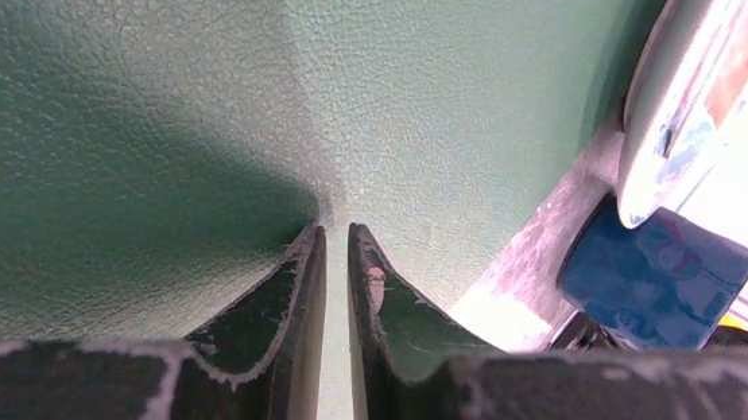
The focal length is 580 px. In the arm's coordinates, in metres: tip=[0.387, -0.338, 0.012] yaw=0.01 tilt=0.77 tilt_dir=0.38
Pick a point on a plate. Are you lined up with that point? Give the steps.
Plate: at (689, 59)
Where the gripper would land if lowered straight down: (318, 225)
Offset right in the image ≈ 0.193 m
Offset up in the image ≈ -0.008 m (measured parallel to the ground, though from here the point appears above the landing spot)
Image right, in the arm's axes = (cos(yaw), sin(yaw)) = (cos(0.01), sin(0.01)) = (1.000, 0.010)
Image up, in the arm's axes = (-sin(yaw), cos(yaw)) = (-0.010, 1.000)
Move = offset right × image right + offset up × image up = 0.193 × (1.000, 0.010) + (-0.008) × (-0.010, 1.000) = (0.193, -0.006) m
New position = tip + move = (0.387, -0.338) + (0.193, -0.006) = (0.580, -0.344) m
Length of the move = √(0.193² + (-0.006)²) = 0.193 m
Lined up (within 0.02 m)? 0.193 ≥ 0.02, so no
